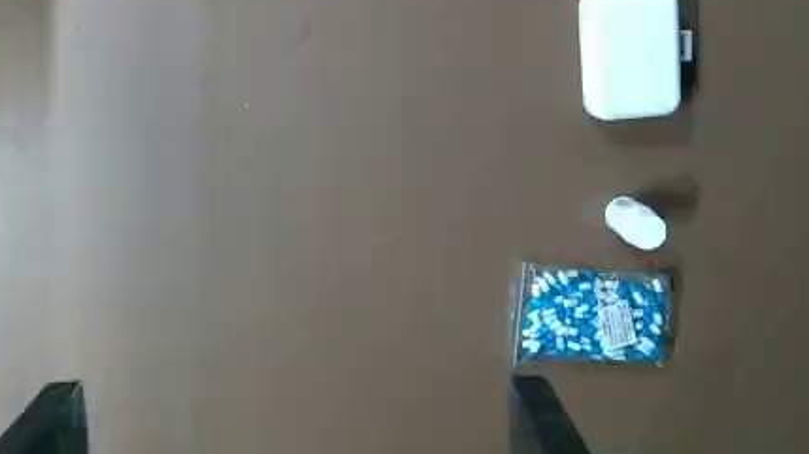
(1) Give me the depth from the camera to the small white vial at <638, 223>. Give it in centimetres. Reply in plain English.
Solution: The small white vial at <638, 223> lies at roughly 59.6 centimetres from the camera.
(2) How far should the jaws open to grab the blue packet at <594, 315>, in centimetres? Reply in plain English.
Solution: The real width of the blue packet at <594, 315> is roughly 8.6 centimetres.
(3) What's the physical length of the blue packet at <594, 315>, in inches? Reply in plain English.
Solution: Measured along its longest side, the blue packet at <594, 315> is about 5.6 inches.
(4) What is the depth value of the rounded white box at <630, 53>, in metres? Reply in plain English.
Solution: In camera coordinates, the rounded white box at <630, 53> has a depth of 0.590 metres.
